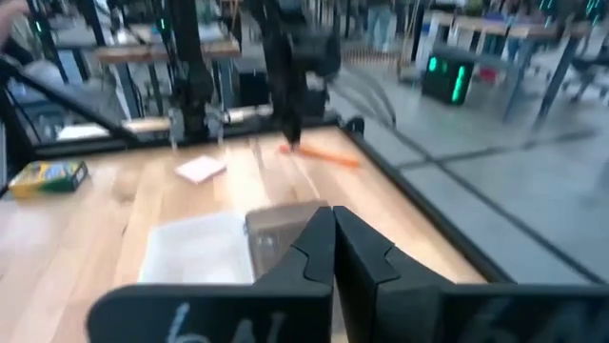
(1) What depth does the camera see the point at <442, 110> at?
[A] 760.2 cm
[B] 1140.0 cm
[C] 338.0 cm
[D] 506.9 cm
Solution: C
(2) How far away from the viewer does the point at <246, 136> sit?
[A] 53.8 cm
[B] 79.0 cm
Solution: B
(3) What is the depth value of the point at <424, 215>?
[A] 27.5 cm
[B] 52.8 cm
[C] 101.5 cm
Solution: B
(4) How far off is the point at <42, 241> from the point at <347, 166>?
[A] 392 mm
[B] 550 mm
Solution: B
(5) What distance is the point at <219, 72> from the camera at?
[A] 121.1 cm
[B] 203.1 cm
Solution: B
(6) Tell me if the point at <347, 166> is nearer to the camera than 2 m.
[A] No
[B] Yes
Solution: B
